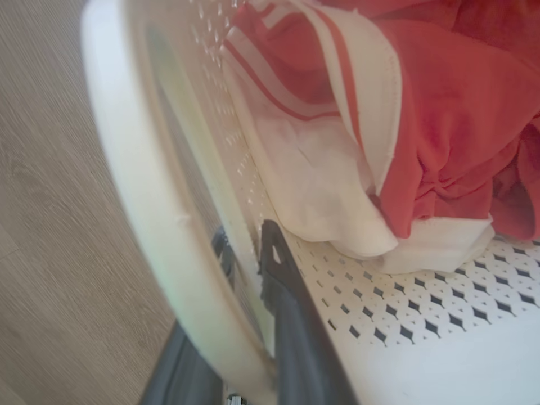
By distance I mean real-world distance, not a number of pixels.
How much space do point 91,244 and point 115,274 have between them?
0.054m

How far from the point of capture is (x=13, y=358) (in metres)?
0.405

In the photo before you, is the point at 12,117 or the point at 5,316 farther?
the point at 5,316

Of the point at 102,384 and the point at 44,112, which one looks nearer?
the point at 44,112

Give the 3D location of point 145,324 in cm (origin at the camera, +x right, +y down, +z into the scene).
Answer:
(-18.8, 18.3, 40.7)

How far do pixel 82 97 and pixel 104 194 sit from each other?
123mm

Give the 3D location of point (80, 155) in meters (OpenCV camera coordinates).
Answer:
(-0.240, -0.060, 0.332)

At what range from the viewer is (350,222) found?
0.137 metres

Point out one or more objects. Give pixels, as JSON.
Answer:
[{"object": "white handle", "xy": [139, 169]}]

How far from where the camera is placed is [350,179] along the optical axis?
132mm

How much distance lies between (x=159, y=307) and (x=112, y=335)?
0.088m

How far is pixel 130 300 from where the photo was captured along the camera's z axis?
0.395m

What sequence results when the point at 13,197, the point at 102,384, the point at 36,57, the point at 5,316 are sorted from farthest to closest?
1. the point at 102,384
2. the point at 5,316
3. the point at 13,197
4. the point at 36,57

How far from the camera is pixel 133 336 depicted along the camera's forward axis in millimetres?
411

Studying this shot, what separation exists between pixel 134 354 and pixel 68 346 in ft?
0.335

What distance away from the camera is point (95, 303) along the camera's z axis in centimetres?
39.1

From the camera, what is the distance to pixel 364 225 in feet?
0.440

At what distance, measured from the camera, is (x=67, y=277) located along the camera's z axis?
37.6 centimetres
